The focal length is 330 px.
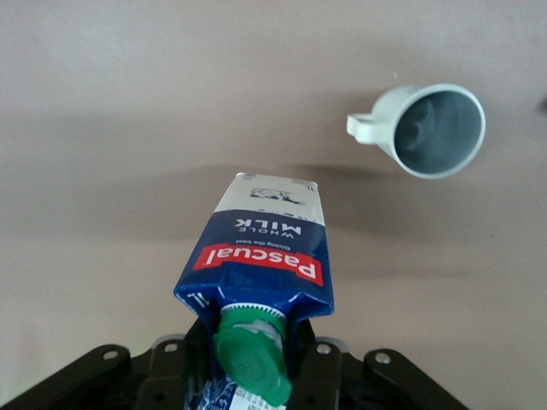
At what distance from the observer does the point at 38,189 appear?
16.70 inches

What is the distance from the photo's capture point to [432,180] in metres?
0.40

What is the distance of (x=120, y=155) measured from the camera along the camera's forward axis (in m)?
0.40

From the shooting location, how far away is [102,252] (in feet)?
1.50

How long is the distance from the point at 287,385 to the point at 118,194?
37.4cm

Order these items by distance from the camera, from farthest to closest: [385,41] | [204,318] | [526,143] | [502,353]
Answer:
[502,353] → [526,143] → [385,41] → [204,318]

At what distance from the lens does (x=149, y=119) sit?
0.39m

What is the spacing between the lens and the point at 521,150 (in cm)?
38.8

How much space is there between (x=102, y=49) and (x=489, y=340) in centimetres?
64.5

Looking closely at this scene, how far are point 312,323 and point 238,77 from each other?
13.84 inches

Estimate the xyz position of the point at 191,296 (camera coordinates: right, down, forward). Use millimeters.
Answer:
(-34, 36, 135)

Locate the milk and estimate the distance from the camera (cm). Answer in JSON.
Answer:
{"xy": [260, 253], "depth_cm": 15.3}

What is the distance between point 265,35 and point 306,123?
10.3 centimetres

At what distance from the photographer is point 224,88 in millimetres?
372

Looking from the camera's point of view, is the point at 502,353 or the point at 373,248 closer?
the point at 373,248

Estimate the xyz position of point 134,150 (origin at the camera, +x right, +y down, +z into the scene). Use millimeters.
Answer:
(-172, -71, 402)

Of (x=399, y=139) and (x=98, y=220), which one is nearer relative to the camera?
(x=399, y=139)

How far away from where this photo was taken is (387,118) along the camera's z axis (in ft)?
1.01
